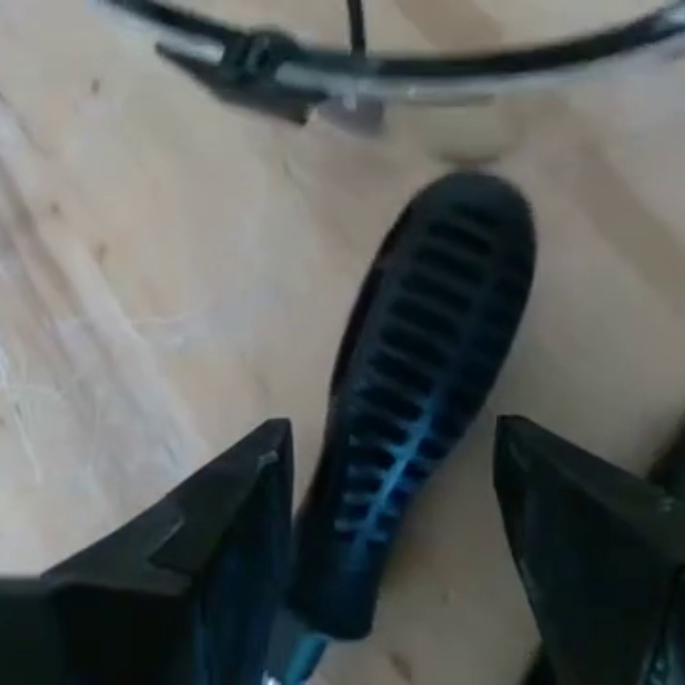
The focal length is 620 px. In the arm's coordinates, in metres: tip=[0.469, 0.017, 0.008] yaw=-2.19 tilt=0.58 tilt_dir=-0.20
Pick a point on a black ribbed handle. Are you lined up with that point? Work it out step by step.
Black ribbed handle: pixel (413, 389)
Spot straight below the gripper: (401, 442)
Error right in the image ≈ 0.004 m
Error up in the image ≈ 0.009 m
Image right, in the arm's axes = (cos(yaw), sin(yaw)) = (cos(-2.19), sin(-2.19)) = (-0.580, -0.814)
Image up, in the arm's axes = (-sin(yaw), cos(yaw)) = (0.814, -0.580)
Move = error right × image right + error up × image up = 0.004 × (-0.580, -0.814) + 0.009 × (0.814, -0.580) = (0.005, -0.008) m
Target = tip + move = (0.469, 0.017) + (0.005, -0.008) = (0.474, 0.009) m
Distance to move = √(0.005² + (-0.008)²) = 0.009 m
Lined up (within 0.02 m)? 0.009 < 0.02, so yes
